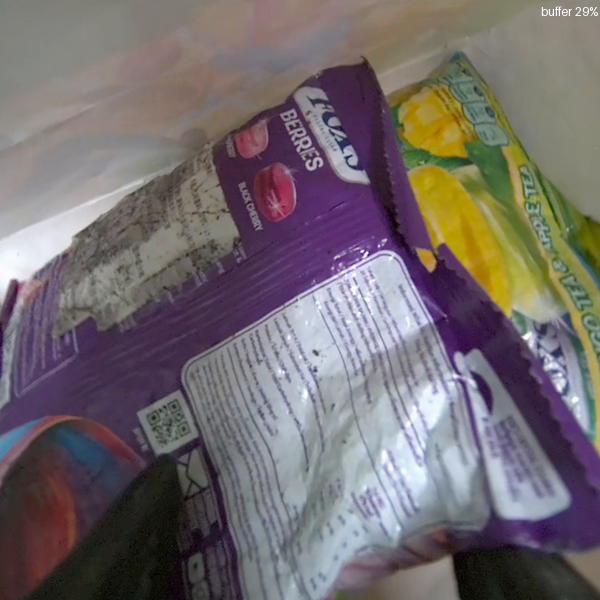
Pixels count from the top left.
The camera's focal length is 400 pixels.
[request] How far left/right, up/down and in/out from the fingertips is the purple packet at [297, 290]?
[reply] About 0.2 centimeters left, 3.5 centimeters up and 2.1 centimeters forward.
